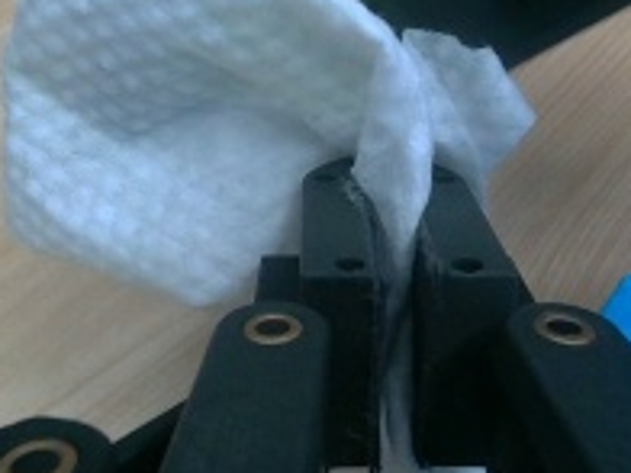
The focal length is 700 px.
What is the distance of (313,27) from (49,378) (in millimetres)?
126

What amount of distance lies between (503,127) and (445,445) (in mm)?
46

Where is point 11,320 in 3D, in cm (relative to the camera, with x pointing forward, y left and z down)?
(18.7, 8.1, 2.2)

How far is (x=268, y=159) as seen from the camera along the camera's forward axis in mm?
97

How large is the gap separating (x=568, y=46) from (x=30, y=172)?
0.720ft

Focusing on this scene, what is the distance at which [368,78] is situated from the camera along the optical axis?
85 millimetres

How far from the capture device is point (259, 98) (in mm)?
91

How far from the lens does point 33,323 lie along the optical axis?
0.613ft

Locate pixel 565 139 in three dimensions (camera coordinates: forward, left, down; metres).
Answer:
(0.226, -0.081, -0.032)

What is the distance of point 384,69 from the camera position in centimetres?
8.3

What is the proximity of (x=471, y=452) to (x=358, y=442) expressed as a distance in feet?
0.042

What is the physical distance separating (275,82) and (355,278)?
28mm

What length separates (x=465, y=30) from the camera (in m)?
0.087

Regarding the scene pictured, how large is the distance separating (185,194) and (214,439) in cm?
4.6

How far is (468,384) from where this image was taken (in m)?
0.078

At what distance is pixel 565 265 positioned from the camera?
0.198 meters

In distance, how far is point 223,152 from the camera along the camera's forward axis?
96mm

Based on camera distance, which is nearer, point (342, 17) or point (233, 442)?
point (233, 442)

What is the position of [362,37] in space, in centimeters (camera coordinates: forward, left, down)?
(8.9, -0.6, -2.6)
